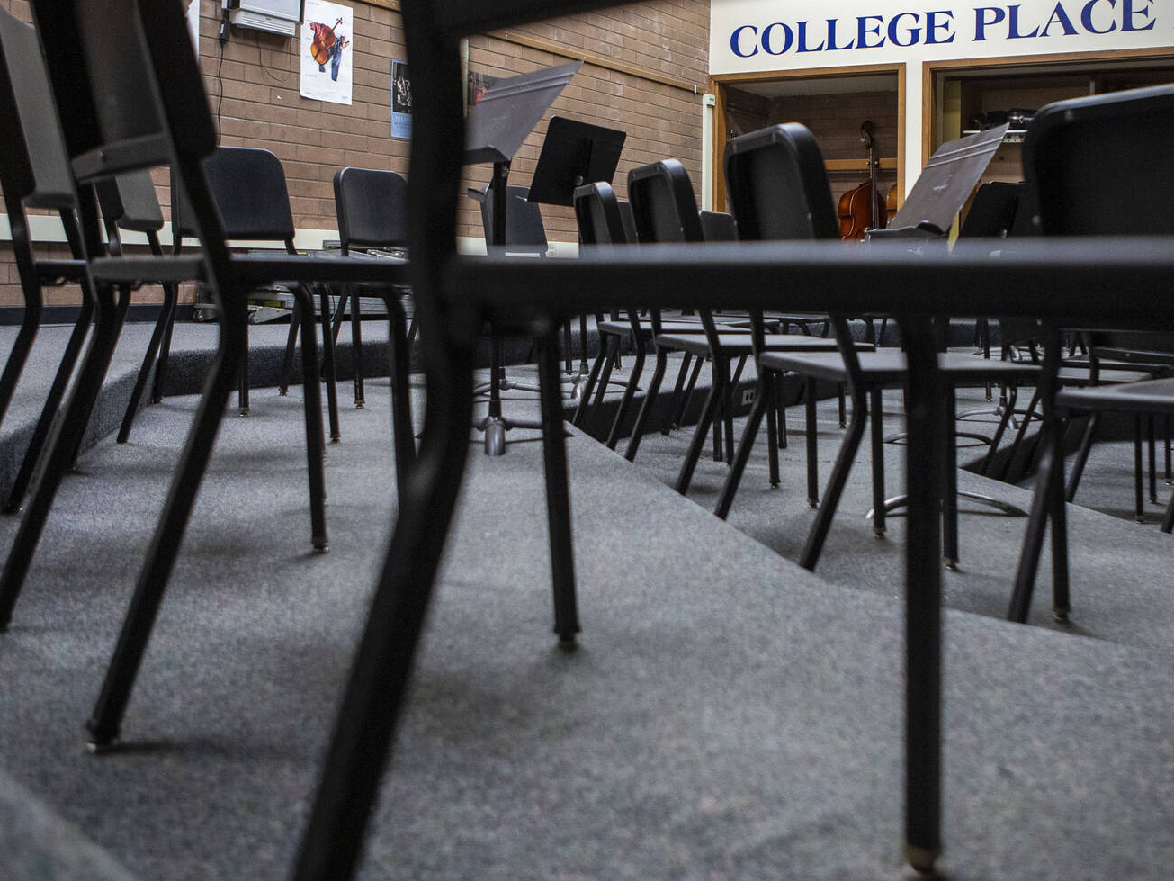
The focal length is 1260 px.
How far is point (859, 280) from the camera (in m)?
0.669
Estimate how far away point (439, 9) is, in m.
0.740
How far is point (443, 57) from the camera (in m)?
0.746
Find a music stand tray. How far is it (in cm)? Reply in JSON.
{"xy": [945, 185], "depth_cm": 313.9}
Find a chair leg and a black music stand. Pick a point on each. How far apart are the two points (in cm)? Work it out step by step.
Chair leg: pixel (923, 594), depth: about 92.9 cm
Black music stand: pixel (497, 150), depth: about 281.6 cm
Difference across the image: about 88.0 cm
Depth difference = 281.6 - 92.9 = 188.7 cm
Distance = sqrt(difference across the image^2 + depth difference^2) = sqrt(88.0^2 + 188.7^2) = 208.2 cm
